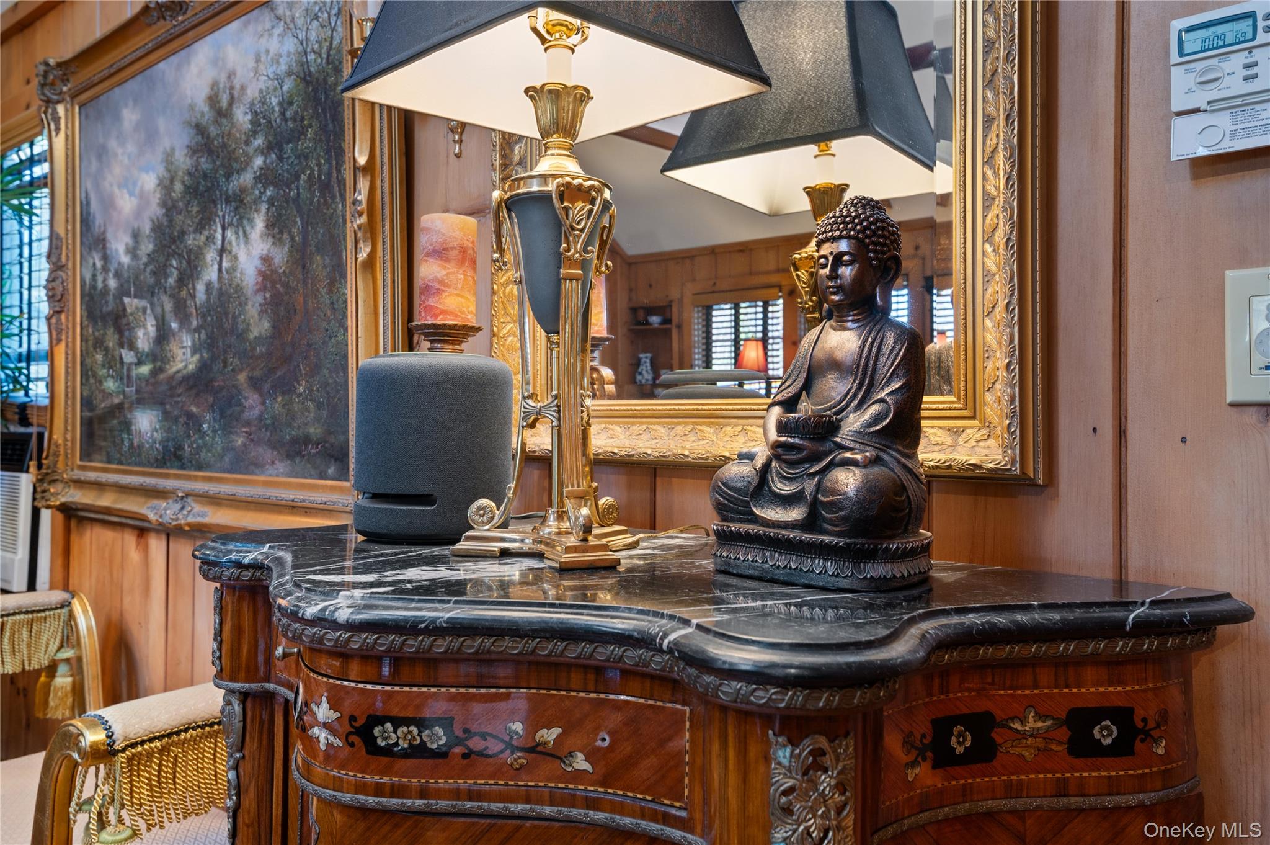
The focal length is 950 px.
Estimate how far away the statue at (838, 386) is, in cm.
83.5
